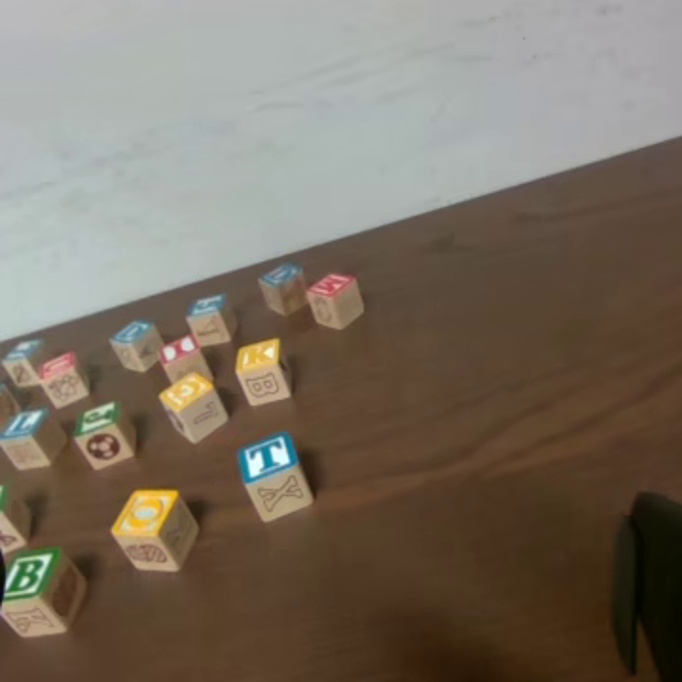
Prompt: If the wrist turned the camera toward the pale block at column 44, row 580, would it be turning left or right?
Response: Left

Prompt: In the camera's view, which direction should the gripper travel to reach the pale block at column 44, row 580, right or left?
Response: Left

